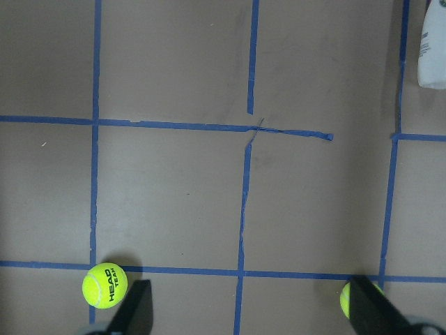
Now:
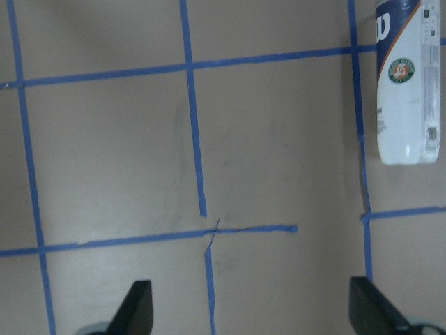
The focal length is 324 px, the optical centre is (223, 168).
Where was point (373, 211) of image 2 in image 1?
[402, 132]
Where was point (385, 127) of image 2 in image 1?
[428, 48]
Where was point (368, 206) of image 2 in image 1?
[399, 127]
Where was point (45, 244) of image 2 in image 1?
[100, 117]
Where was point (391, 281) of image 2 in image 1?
[408, 199]
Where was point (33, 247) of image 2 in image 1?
[88, 118]
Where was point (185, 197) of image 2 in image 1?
[236, 93]
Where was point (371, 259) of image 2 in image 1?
[394, 176]
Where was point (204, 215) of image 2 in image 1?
[250, 112]
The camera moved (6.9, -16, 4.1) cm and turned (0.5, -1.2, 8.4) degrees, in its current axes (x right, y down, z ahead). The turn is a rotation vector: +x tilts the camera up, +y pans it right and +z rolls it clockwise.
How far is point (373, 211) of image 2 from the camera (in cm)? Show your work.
In image 1: (402, 132)
Lens distortion: small
Corrected for the turn = (402, 132) rotated by (-0.5, 1.2, -8.4) degrees = (404, 108)
Parallax in y = 108 - 211 = -103 px
Pixels from centre = 108 - 168 = -60 px
Depth = (focal length × move down - pixels from centre × move ahead) / parallax = (324 × (-16) - (-60) × 4.1) / (-103) = (-5184 - (-246)) / (-103) = -4938 / (-103) = 47.9 cm
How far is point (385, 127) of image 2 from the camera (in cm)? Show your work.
In image 1: (428, 48)
Lens distortion: small
Corrected for the turn = (428, 48) rotated by (-0.5, 1.2, -8.4) degrees = (417, 20)
Parallax in y = 20 - 127 = -107 px
Pixels from centre = 20 - 168 = -148 px
Depth = (focal length × move down - pixels from centre × move ahead) / parallax = (324 × (-16) - (-148) × 4.1) / (-107) = (-5184 - (-606.8)) / (-107) = -4577.2 / (-107) = 42.8 cm
